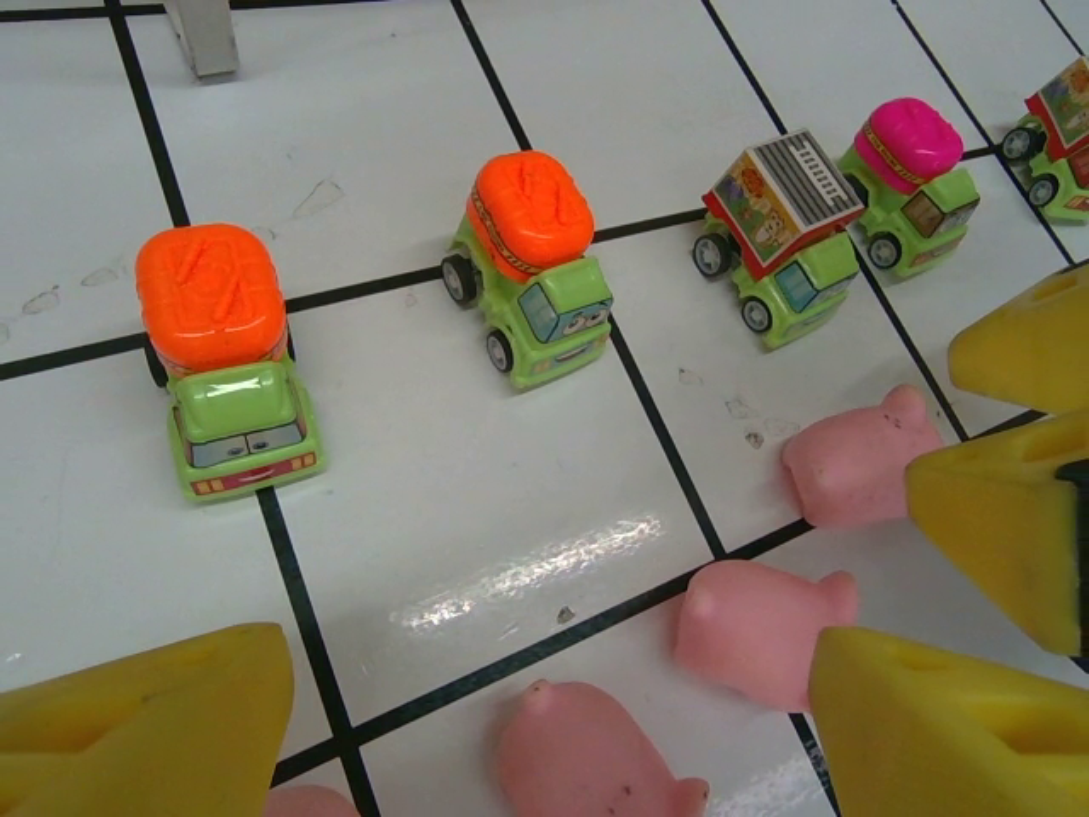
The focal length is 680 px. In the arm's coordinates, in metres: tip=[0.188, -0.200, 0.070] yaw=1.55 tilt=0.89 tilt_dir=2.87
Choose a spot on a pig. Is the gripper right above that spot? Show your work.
Pig: at (844, 463)
Where the gripper would land: (466, 670)
Error right in the image ≈ 0.089 m
Error up in the image ≈ 0.048 m
Image right, in the arm's axes = (cos(yaw), sin(yaw)) = (cos(1.55), sin(1.55)) = (0.021, 1.000)
Image up, in the arm's axes = (-sin(yaw), cos(yaw)) = (-1.000, 0.021)
Move = error right · image right + error up · image up = 0.089 · (0.021, 1.000) + 0.048 · (-1.000, 0.021) = (-0.046, 0.090) m
New position = tip + move = (0.188, -0.200) + (-0.046, 0.090) = (0.142, -0.110) m
Distance to move = √((-0.046)² + 0.090²) = 0.101 m
Lined up (within 0.02 m)? 0.101 ≥ 0.02, so no
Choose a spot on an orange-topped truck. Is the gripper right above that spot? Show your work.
Orange-topped truck: at (222, 349)
Where the gripper would land: (466, 670)
Error right in the image ≈ -0.055 m
Error up in the image ≈ 0.055 m
Image right, in the arm's axes = (cos(yaw), sin(yaw)) = (cos(1.55), sin(1.55)) = (0.021, 1.000)
Image up, in the arm's axes = (-sin(yaw), cos(yaw)) = (-1.000, 0.021)
Move = error right · image right + error up · image up = -0.055 · (0.021, 1.000) + 0.055 · (-1.000, 0.021) = (-0.056, -0.054) m
New position = tip + move = (0.188, -0.200) + (-0.056, -0.054) = (0.132, -0.254) m
Distance to move = √((-0.056)² + (-0.054)²) = 0.078 m
Lined up (within 0.02 m)? 0.078 ≥ 0.02, so no
